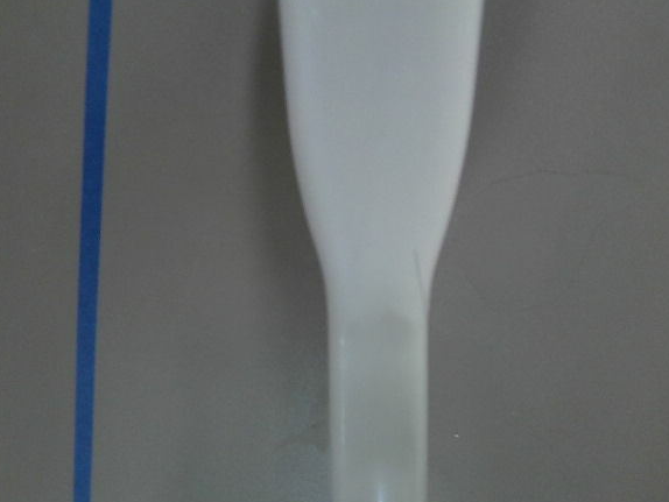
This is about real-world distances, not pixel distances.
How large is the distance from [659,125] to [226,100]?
0.191m

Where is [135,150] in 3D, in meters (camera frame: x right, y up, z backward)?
(-0.092, 0.046, -0.247)

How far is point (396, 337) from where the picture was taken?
16.9 cm

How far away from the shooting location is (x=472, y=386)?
0.278 meters

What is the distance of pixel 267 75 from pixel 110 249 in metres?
0.114

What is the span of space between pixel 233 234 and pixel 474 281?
11.8cm

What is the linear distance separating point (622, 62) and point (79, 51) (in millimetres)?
235

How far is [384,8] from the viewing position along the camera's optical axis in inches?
6.11

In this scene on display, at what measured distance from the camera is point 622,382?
27.5cm

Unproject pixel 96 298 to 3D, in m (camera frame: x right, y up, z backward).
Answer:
(-0.120, -0.024, -0.270)

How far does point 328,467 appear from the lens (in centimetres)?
29.5

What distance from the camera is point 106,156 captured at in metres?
0.249

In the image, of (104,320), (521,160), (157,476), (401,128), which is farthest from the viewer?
(157,476)

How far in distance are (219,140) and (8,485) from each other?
0.237m

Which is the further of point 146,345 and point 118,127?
point 146,345

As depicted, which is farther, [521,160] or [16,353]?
[16,353]

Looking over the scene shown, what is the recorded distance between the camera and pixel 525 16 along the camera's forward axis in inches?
8.86

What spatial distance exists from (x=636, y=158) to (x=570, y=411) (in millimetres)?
131

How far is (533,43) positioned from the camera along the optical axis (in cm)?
22.8

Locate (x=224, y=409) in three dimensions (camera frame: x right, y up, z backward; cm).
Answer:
(-5.9, -8.4, -28.6)

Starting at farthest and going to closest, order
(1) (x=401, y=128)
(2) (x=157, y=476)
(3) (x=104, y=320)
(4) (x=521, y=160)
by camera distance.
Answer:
(2) (x=157, y=476)
(3) (x=104, y=320)
(4) (x=521, y=160)
(1) (x=401, y=128)

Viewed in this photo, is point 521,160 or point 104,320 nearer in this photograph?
point 521,160

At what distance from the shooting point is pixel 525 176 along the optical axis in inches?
9.64
